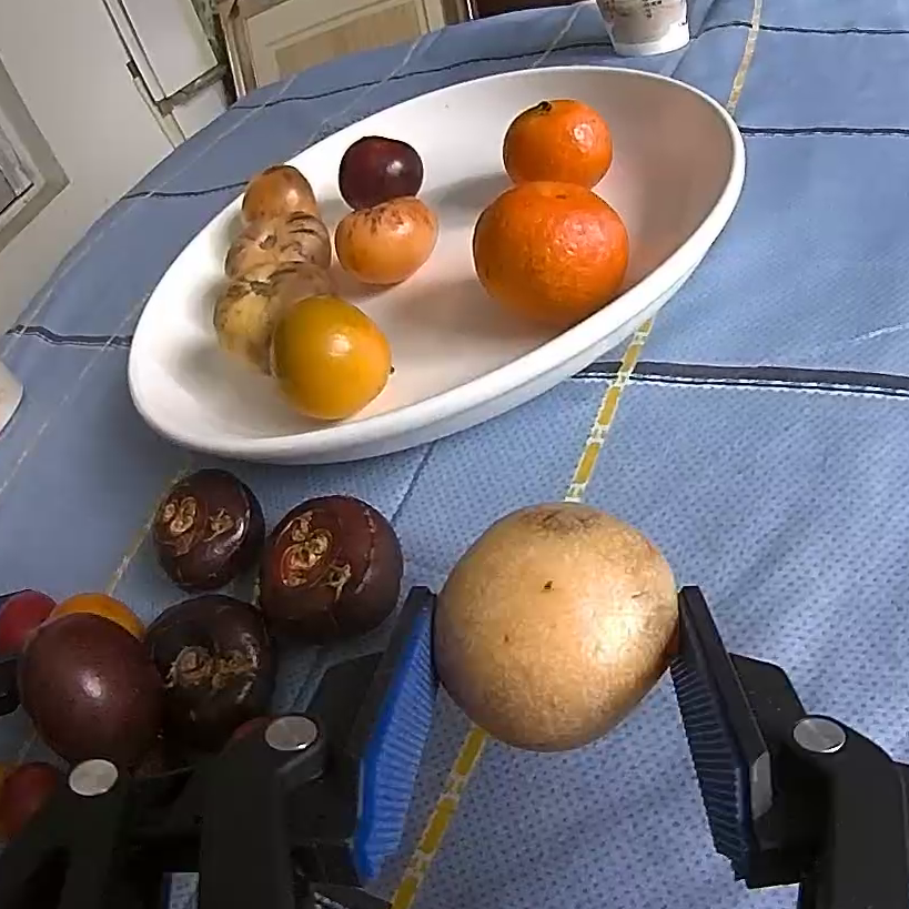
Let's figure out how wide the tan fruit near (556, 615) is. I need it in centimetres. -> 4.2 centimetres
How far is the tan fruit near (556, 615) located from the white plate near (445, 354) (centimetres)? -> 13.7 centimetres
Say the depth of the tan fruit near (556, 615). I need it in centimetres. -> 10.4 centimetres
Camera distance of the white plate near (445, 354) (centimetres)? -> 22.4 centimetres
